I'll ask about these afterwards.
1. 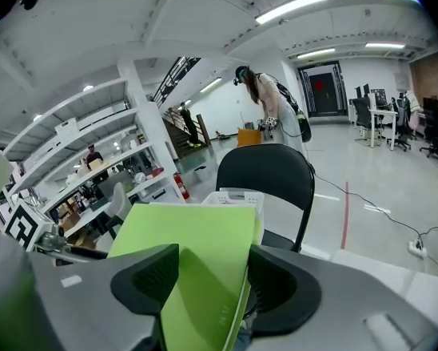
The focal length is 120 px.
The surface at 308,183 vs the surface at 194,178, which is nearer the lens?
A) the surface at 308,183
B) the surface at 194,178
A
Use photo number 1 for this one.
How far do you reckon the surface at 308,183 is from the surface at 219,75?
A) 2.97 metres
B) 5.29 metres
B
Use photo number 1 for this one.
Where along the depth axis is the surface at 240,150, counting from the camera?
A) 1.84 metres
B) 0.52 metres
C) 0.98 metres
B
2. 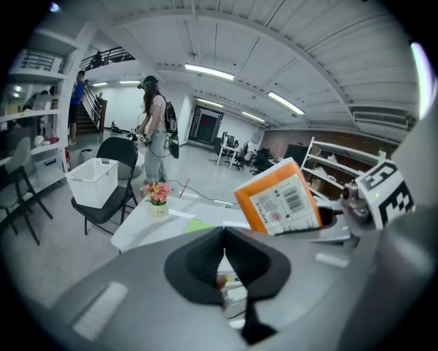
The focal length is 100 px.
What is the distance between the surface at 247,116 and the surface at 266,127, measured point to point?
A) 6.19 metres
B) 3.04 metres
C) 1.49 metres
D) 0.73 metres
C
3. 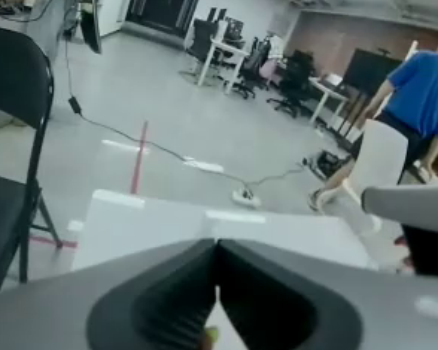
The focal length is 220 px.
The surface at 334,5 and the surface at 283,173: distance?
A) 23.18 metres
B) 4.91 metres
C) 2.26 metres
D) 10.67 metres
B
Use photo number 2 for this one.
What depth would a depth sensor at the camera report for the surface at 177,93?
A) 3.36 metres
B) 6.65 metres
A
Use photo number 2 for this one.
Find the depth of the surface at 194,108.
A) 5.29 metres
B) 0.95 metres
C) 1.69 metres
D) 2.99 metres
A
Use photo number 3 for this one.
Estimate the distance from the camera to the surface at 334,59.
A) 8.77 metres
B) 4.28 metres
B
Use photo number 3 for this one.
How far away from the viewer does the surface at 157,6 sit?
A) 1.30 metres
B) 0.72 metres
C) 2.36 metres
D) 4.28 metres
D
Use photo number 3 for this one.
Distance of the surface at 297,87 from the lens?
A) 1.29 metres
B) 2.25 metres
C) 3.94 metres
C
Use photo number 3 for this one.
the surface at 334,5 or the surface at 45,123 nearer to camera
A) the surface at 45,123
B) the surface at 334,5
A
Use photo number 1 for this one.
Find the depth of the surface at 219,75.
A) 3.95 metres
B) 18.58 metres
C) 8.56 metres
A
